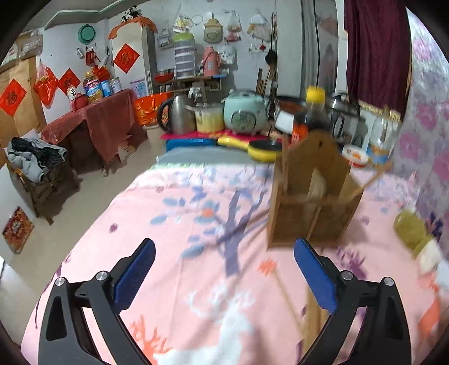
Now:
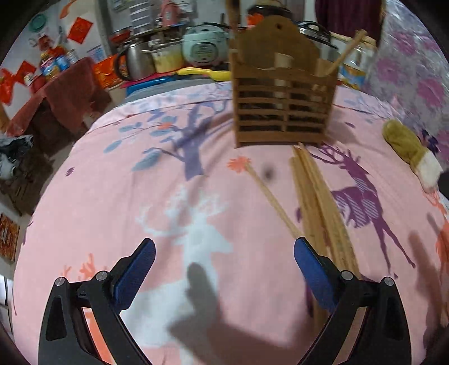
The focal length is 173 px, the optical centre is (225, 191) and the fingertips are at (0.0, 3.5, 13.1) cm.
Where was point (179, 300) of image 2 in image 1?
[214, 358]
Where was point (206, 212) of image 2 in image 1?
[239, 304]
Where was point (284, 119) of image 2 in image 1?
[309, 232]
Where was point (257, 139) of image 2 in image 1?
[284, 243]
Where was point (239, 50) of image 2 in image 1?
[284, 178]
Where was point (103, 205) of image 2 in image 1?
[153, 279]
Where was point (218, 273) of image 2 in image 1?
[242, 344]
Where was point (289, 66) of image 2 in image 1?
[321, 190]
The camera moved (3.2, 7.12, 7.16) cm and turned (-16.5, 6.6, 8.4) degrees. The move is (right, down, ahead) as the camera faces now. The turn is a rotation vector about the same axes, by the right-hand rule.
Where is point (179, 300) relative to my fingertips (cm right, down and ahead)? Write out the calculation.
Same point in image 1: (214, 358)
Lens distortion: too large to triangulate
Depth by eye ≈ 12.2 cm
Right of the camera ≈ -3.9 cm
Down from the camera ≈ 9.3 cm
From the fingertips = (right, down, depth) − fingertips = (-3.9, 9.3, 12.2) − (0.0, 3.5, 13.1) = (-3.9, 5.8, -0.9) cm
Between the fingers? no
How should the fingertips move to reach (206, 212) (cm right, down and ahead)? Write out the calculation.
Same point in image 1: (239, 304)
Lens distortion: too large to triangulate
Depth by eye ≈ 17.6 cm
Right of the camera = (x − centre x) × depth / focal length = (206 − 225) × 17.6 / 173 = -1.9 cm
Down from the camera = (y − centre y) × depth / focal length = (212 − 191) × 17.6 / 173 = 2.1 cm
From the fingertips = (right, down, depth) − fingertips = (-1.9, 2.1, 17.6) − (0.0, 3.5, 13.1) = (-1.9, -1.4, 4.5) cm
Between the fingers? no
